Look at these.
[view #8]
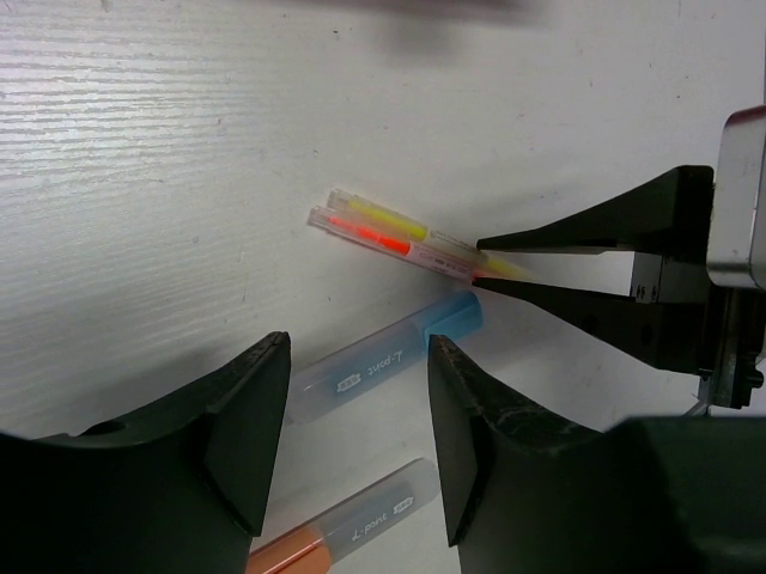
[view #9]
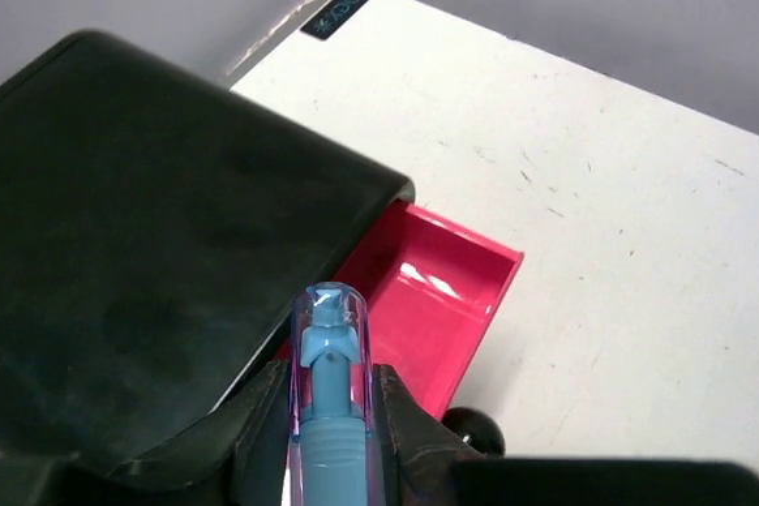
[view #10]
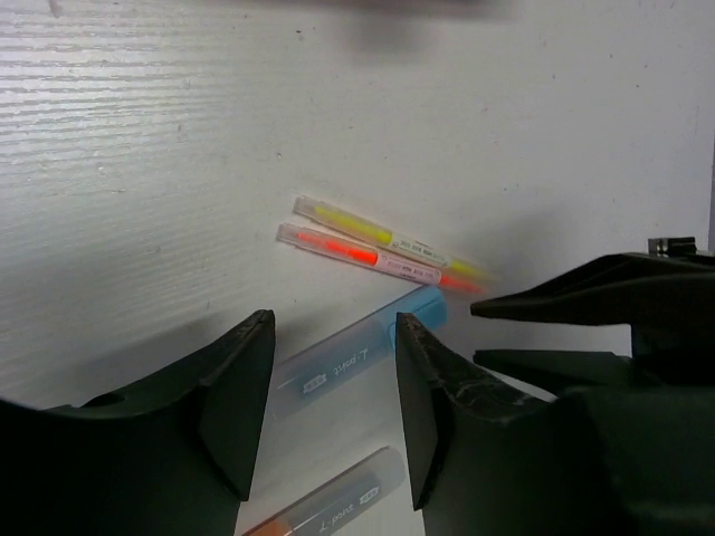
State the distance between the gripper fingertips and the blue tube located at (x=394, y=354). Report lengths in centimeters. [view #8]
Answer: 8.1 cm
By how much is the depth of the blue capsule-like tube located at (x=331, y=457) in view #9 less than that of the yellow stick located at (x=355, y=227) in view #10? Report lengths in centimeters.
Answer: 8.5 cm
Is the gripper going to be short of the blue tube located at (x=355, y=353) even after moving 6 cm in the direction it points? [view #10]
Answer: no
